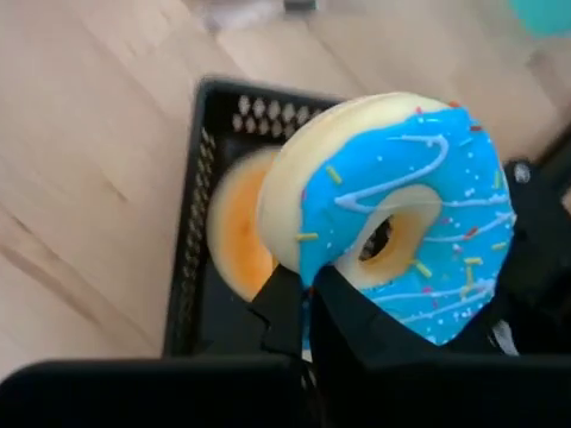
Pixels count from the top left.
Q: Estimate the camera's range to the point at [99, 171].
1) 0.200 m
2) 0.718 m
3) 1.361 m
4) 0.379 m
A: 1
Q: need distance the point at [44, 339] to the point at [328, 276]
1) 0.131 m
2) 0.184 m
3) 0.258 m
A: 2
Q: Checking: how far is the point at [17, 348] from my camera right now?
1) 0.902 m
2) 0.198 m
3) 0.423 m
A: 2
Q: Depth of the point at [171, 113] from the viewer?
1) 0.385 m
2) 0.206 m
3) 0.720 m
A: 2
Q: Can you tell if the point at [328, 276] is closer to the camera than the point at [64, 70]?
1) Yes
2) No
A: 1
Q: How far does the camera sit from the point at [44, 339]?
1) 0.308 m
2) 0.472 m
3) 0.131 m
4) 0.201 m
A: 4
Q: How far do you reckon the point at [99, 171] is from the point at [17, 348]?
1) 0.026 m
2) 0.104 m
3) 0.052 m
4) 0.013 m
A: 2
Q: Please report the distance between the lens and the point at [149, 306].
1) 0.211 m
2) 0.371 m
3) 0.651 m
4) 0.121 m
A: 1
